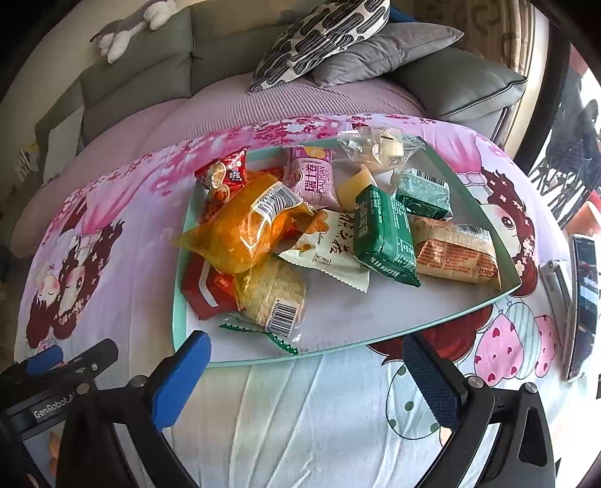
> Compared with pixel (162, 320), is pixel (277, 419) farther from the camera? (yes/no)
no
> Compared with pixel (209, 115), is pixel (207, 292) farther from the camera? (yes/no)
no
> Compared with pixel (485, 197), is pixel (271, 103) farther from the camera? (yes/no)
yes
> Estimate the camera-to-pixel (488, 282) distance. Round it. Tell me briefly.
About 15 centimetres from the camera.
